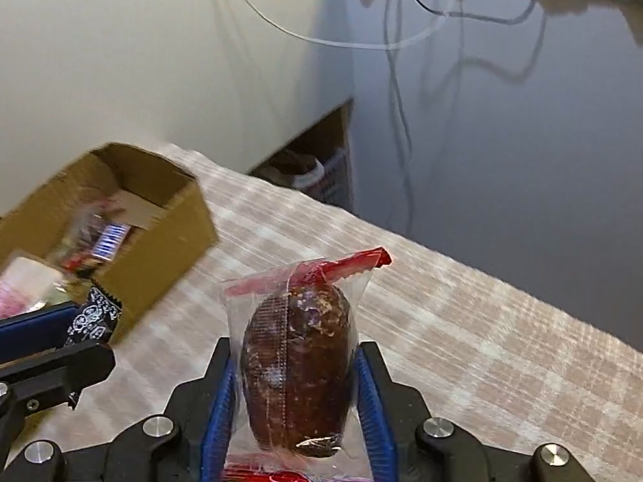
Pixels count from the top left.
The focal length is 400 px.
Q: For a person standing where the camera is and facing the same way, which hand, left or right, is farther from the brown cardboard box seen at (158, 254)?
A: right
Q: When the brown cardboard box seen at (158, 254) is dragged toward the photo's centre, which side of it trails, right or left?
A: left
